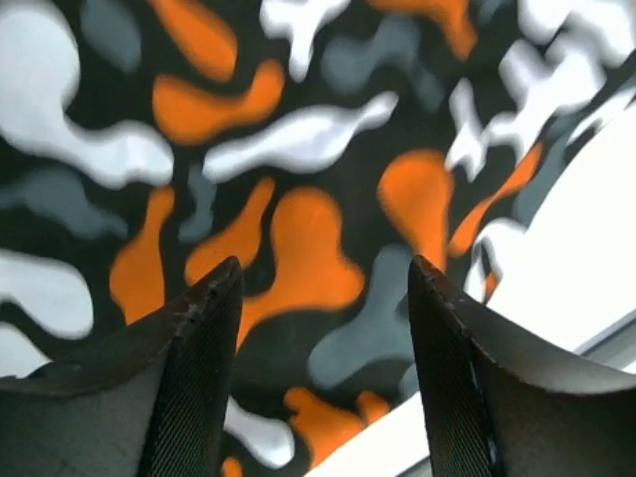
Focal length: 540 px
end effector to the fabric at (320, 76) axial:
79 millimetres
